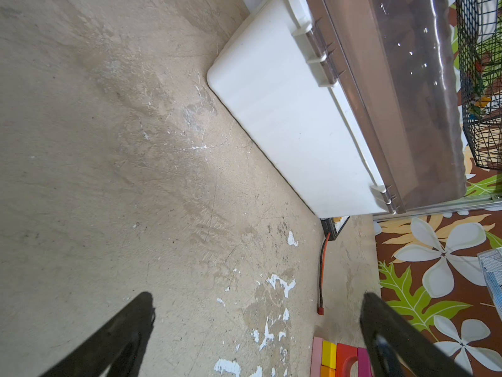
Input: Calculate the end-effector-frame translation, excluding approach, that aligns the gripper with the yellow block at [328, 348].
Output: Right: 10.5 cm; down: 24.5 cm
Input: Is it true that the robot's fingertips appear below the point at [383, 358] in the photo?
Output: No
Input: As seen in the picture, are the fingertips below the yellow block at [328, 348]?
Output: No
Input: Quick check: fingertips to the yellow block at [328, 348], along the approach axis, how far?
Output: 11.2 cm
